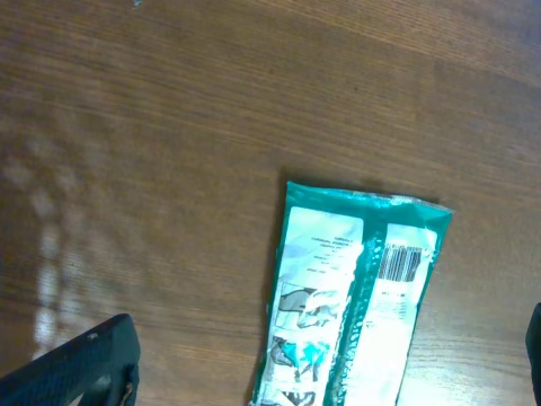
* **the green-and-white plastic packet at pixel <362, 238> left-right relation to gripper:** right
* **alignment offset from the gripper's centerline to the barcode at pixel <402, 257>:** 7 cm to the right, 10 cm down
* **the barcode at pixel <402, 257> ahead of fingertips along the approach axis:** 19 cm
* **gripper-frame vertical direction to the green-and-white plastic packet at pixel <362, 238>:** down
